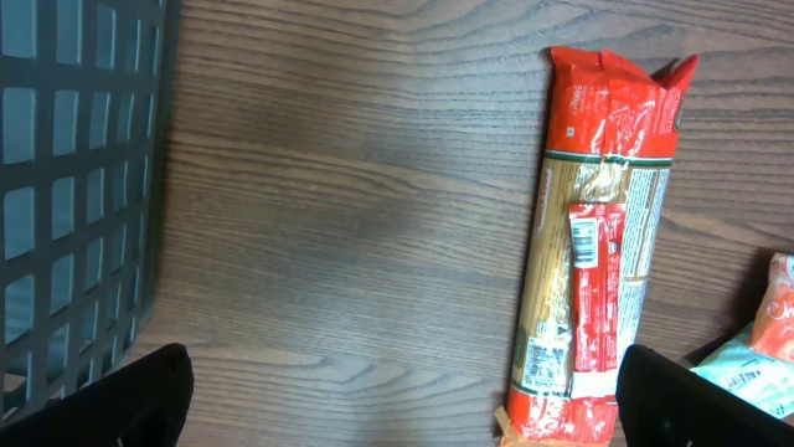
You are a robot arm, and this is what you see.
Along the gripper's forward direction, how far do the fingertips have left to the long red-labelled package located at x=615, y=107? In cm, please. 18 cm
How far to the side of the end effector does the long red-labelled package located at x=615, y=107 lie? In cm, please. right: 13 cm
In the gripper frame, how far must I translate up or down so I'm aligned with the long red-labelled package located at x=615, y=107? In cm, please. up: 3 cm
